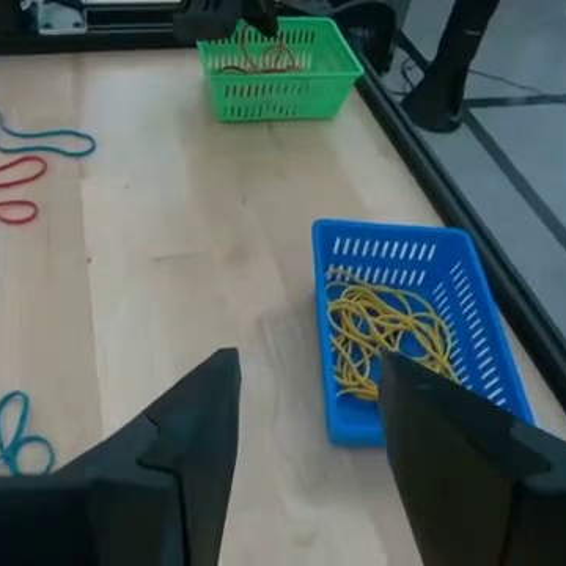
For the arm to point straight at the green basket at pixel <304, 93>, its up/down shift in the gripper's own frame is 6 cm up.
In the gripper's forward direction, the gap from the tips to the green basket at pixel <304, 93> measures 43 cm.
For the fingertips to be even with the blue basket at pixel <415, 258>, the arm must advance 26 cm.
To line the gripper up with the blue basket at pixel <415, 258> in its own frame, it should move 10 cm to the right and 6 cm down.
